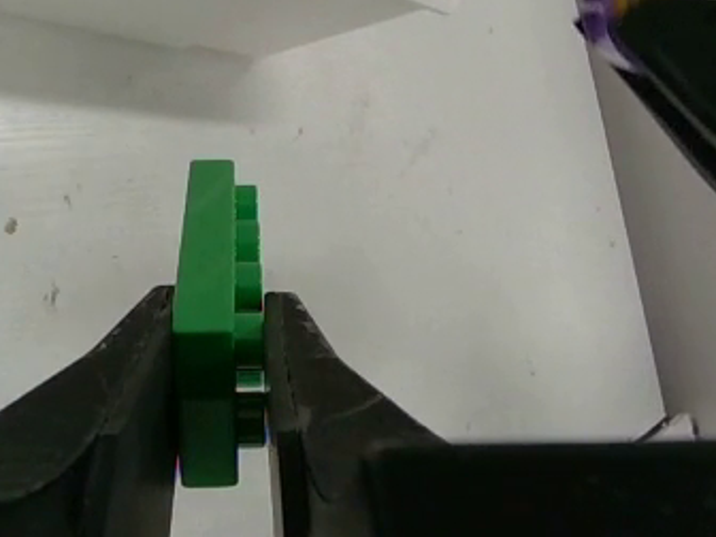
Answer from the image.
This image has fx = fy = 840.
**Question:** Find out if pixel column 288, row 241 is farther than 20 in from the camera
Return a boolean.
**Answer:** false

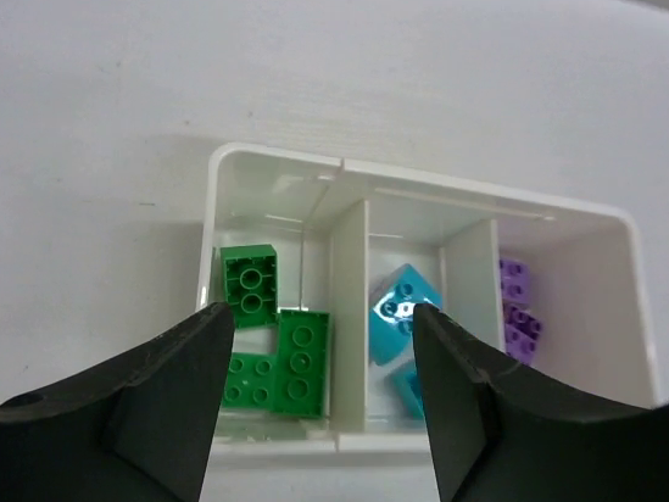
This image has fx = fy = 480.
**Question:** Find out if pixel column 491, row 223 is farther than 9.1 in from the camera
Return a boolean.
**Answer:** true

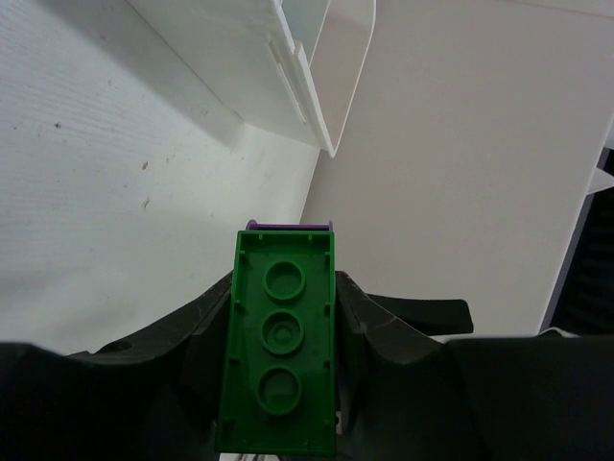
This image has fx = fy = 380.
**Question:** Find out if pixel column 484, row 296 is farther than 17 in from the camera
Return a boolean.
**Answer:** true

